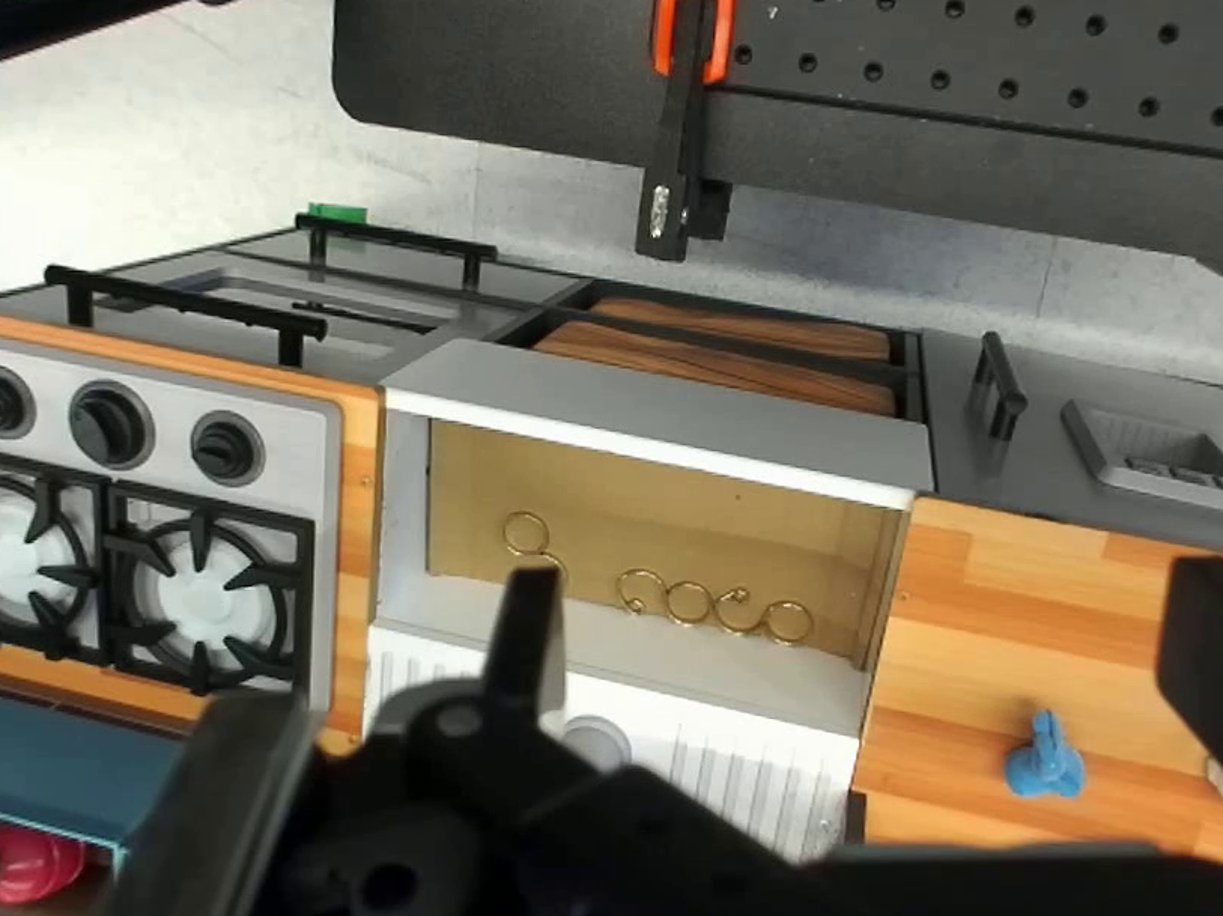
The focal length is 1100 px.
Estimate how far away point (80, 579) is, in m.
0.761
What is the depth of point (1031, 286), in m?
1.142
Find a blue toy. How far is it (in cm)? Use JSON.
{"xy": [1044, 766], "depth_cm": 65.4}
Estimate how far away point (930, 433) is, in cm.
79.0
